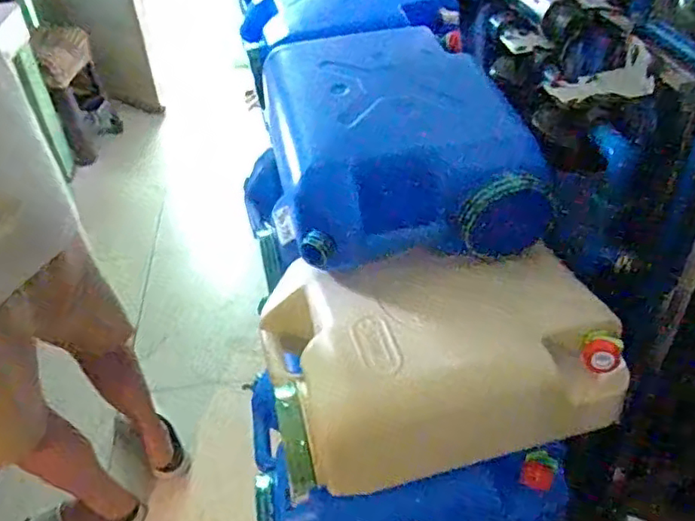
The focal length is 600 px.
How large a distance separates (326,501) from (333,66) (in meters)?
0.591

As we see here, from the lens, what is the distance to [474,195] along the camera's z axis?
0.769 metres

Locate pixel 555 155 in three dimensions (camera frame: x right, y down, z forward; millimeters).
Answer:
(273, -138, 788)

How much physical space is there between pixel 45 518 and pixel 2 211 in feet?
2.592

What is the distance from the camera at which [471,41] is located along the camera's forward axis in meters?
1.285

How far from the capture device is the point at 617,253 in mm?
762

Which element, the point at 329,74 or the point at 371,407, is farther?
the point at 329,74

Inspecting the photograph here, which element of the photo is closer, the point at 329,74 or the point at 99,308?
the point at 329,74

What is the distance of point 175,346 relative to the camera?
1.768 m

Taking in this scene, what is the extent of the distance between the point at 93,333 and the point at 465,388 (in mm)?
764

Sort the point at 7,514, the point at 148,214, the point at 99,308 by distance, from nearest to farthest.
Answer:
the point at 99,308 < the point at 7,514 < the point at 148,214

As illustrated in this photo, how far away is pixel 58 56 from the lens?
2.504 m

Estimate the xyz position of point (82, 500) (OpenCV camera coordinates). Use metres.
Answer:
(-0.567, 0.514, 1.288)

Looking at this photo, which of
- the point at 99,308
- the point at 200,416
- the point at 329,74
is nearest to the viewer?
the point at 329,74

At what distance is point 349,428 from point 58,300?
1.929 ft

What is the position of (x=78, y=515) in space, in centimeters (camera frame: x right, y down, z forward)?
(-57.2, 54.3, 128.2)

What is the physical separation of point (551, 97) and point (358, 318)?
39.6 centimetres

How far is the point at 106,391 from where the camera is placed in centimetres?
127.7

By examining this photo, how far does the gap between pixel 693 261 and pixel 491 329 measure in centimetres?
23.2

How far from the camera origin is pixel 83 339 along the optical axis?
44.41 inches

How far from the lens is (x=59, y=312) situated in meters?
1.024

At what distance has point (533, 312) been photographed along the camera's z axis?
72.9cm

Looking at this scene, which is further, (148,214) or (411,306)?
(148,214)
